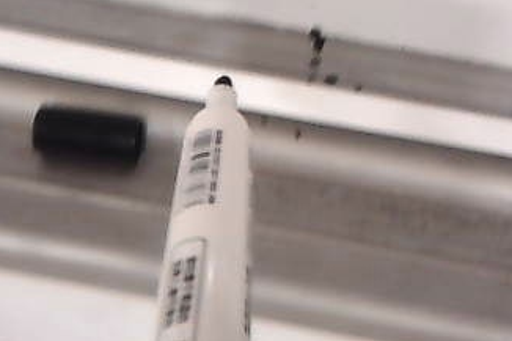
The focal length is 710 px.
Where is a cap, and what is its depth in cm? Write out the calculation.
Position in the image: (88, 132)
Edges: (32, 131), (145, 145)
Span in the image = √((145 − 32)² + (145 − 131)²) = 114 px
Physical span ≈ 3.4 cm
Distance = focal length × physical span / span in the image = 710 × 3.4 / 114 = 21.2 cm
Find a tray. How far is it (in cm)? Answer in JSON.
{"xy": [453, 227], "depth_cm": 21.5}
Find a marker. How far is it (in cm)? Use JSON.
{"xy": [197, 307], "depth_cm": 10.4}
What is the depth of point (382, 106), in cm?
22.2
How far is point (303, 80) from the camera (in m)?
0.221
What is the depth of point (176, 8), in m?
0.216
